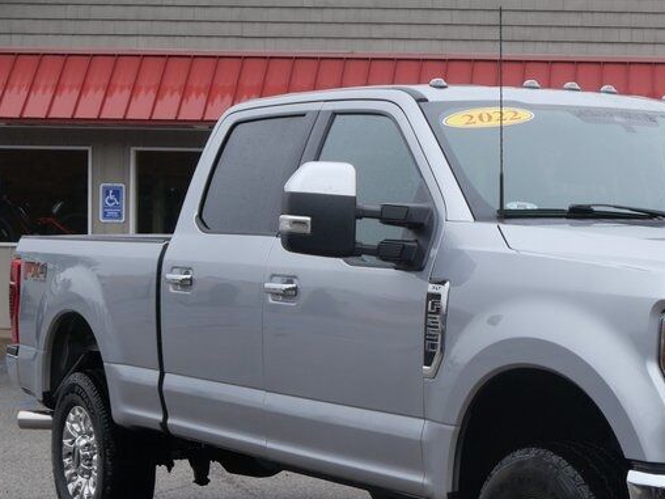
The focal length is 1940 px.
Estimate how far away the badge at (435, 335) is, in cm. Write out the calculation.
Endpoints: (438, 281), (430, 377)
Actual size ≈ 32.2 cm
Size in pixels = √((438 − 430)² + (377 − 281)²) = 96 px
Distance from the camera = focal length × actual size ÷ size in pixels = 1940 × 32.2 ÷ 96 = 650.7 cm
